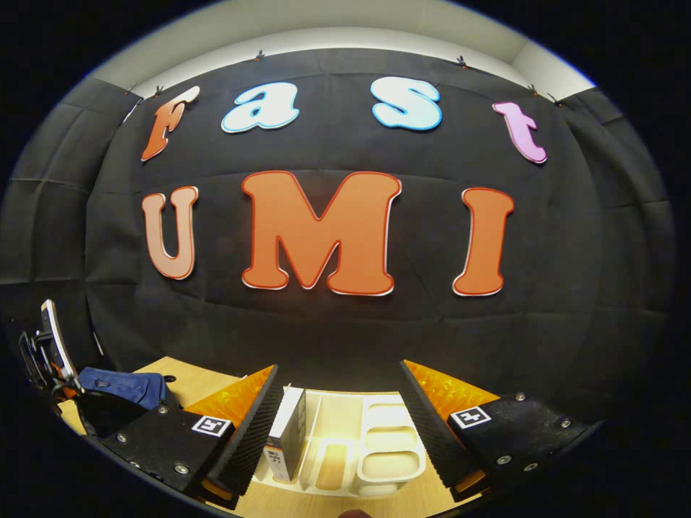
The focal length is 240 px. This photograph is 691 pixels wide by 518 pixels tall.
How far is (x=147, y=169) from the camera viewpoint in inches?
20.38

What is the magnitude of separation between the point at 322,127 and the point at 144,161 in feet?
2.059

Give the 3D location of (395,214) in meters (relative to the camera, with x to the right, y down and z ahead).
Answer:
(0.103, -0.106, 0.473)

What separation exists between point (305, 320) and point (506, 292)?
1.657 ft

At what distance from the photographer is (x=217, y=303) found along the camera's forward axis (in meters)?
0.540

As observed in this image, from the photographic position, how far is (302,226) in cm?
48.3

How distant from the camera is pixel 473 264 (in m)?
0.483

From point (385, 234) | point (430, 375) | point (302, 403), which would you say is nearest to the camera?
point (430, 375)

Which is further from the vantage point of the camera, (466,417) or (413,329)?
(413,329)

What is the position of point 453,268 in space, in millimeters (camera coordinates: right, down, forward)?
(240, 19, 487)

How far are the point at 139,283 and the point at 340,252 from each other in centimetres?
70.0

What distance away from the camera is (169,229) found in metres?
0.525

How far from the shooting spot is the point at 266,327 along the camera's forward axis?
0.536 metres

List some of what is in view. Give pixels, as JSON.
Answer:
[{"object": "bookshelf", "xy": [373, 450]}]

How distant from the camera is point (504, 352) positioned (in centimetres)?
51.5

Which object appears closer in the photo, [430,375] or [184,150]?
[430,375]

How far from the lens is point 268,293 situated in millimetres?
519

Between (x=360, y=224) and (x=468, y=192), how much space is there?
26.1 centimetres
